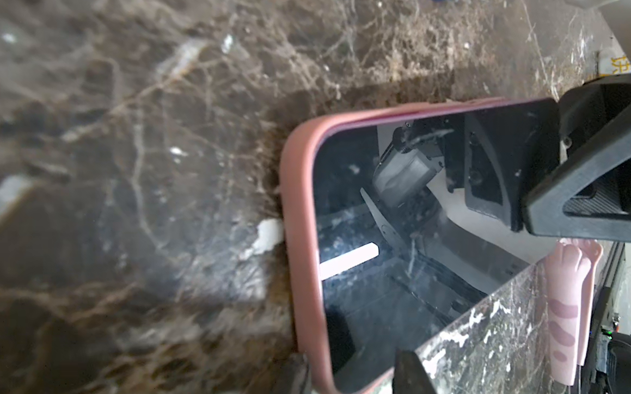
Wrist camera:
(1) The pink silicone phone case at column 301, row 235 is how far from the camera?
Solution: 3.7 in.
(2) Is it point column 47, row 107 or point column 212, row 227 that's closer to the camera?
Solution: Point column 47, row 107.
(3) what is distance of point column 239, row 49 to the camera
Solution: 3.4 in.
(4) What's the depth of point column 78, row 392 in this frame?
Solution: 2.8 in.
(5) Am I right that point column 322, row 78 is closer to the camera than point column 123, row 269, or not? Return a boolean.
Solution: False
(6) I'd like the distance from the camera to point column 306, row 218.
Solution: 3.6 in.
